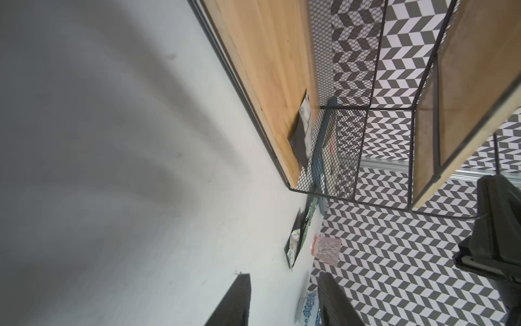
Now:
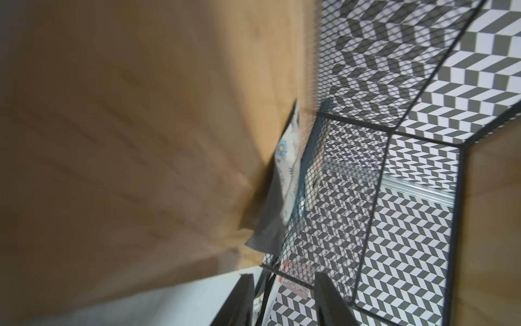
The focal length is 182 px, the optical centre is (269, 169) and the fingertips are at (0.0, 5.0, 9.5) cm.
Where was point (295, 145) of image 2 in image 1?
[308, 110]
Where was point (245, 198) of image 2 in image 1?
[286, 130]
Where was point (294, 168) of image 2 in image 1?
[309, 121]
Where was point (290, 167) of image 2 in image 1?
[307, 120]
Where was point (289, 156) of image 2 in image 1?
[306, 115]
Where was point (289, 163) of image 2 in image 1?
[306, 118]
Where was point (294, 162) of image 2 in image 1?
[308, 118]
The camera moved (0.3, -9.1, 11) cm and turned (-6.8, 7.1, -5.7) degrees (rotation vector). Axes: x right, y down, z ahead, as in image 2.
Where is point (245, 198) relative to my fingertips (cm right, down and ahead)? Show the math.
In image 1: (286, 130)
Lens distortion: small
Corrected for the turn = (286, 130) rotated by (6.8, -7.1, 5.7) degrees = (269, 108)
Shift in y = 108 - 198 = -90 px
Pixels from centre = 108 - 169 = -61 px
Depth = (focal length · move down - pixels from centre · move ahead) / shift = (182 · (-9.1) - (-61) · 11) / (-90) = (-1656.2 - (-671)) / (-90) = -985.2 / (-90) = 10.9 cm
Right of the camera ≈ -1.5 cm
Down from the camera ≈ 1.6 cm
Offset = (right, down, depth) - fingertips = (-1.5, 1.6, 10.9) - (0.0, 5.0, 9.5) = (-1.5, -3.4, 1.4) cm
Between the fingers? no
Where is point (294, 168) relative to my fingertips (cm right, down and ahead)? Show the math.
In image 1: (309, 121)
Lens distortion: small, but non-square pixels can throw off triangulation
Estimated depth ≈ 13.7 cm
Right of the camera = (x - centre x) · depth / focal length = (294 - 269) · 13.7 / 182 = 1.9 cm
Down from the camera = (y - centre y) · depth / focal length = (168 - 169) · 13.7 / 182 = -0.1 cm
Offset = (right, down, depth) - fingertips = (1.9, -0.1, 13.7) - (0.0, 5.0, 9.5) = (1.9, -5.1, 4.2) cm
Between the fingers? no
